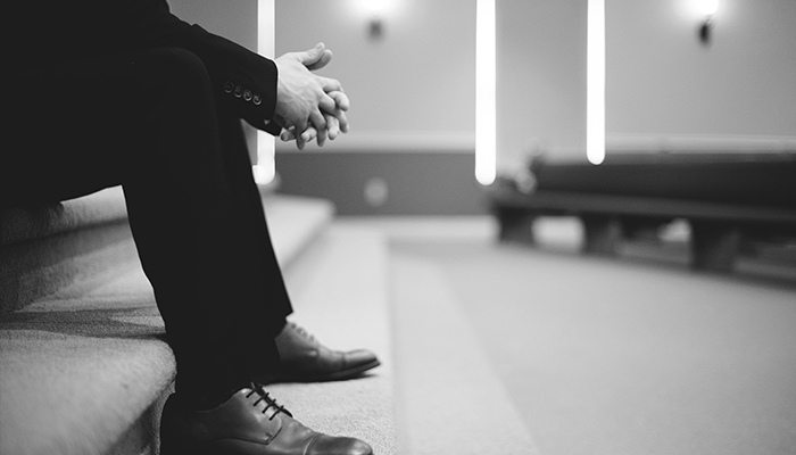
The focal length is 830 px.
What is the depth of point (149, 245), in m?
1.029
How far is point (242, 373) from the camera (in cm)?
104.9
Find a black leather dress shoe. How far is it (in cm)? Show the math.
Position in the image: (315, 360)
Edge pixels: (280, 355), (378, 365)
Apparent size = sqrt((378 - 280)^2 + (365 - 355)^2) = 99 px
Real size: about 16.5 cm
Depth = focal length * real size / apparent size = 830 * 16.5 / 99 = 138.3 cm
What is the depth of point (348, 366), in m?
1.411
